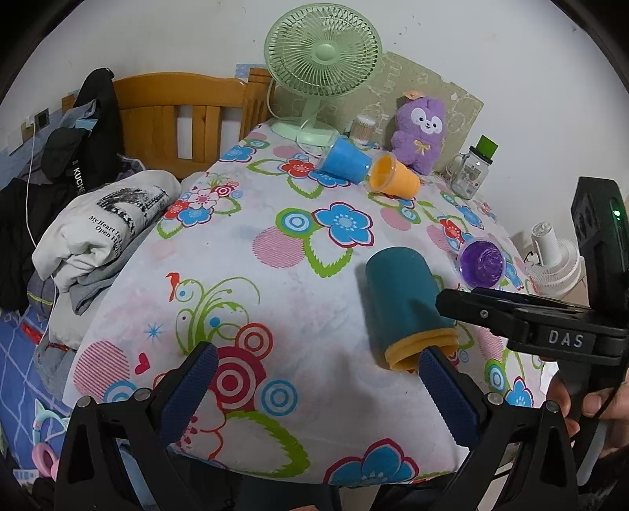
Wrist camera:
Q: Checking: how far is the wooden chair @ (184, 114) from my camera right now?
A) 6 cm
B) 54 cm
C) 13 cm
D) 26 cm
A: B
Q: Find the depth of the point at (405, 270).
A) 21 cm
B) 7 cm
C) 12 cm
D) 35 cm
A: A
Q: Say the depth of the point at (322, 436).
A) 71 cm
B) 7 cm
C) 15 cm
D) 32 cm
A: C
